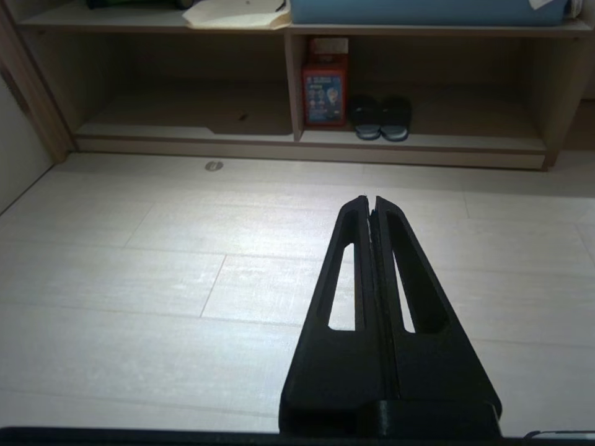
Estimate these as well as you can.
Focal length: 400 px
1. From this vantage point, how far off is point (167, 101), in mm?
Approximately 1560 millimeters.
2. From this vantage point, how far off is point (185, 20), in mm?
Approximately 1137 millimeters.
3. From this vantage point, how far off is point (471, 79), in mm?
Approximately 1513 millimeters.
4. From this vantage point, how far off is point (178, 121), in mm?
Approximately 1445 millimeters.
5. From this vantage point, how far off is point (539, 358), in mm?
Approximately 749 millimeters.
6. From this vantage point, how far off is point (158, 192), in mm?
Approximately 1259 millimeters.
